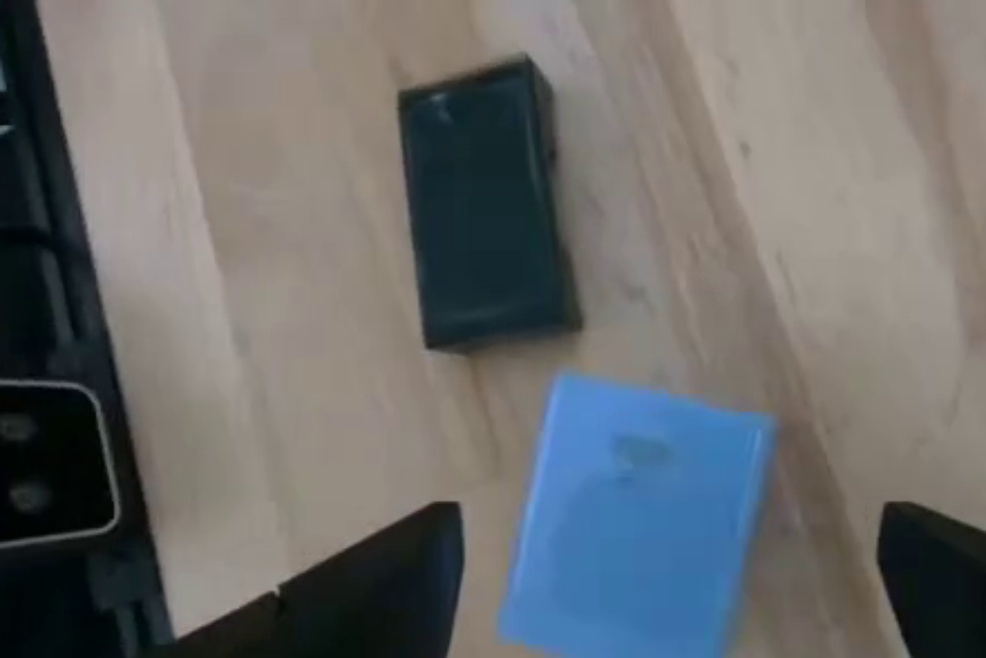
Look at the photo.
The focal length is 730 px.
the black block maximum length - 6.0 cm.
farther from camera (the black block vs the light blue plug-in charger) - The black block.
